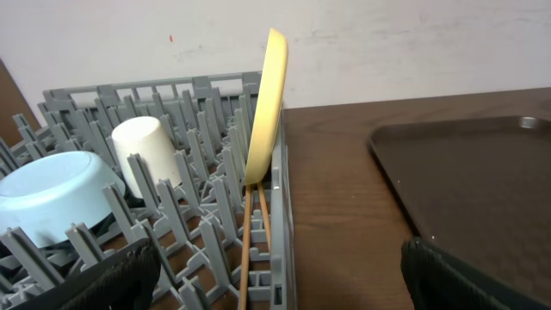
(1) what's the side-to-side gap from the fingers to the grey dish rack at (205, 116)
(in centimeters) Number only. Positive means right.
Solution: -10.4
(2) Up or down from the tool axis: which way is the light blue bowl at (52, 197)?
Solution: down
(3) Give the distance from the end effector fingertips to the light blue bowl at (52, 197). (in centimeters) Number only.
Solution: 26.0
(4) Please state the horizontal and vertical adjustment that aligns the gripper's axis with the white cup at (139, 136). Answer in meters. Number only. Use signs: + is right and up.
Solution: [-0.159, -0.049]
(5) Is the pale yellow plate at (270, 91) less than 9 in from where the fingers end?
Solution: Yes.
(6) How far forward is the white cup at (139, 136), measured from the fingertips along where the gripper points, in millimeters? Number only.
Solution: 226
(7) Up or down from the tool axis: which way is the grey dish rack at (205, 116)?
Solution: down
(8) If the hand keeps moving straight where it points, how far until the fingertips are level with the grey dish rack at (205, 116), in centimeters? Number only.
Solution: 31.5
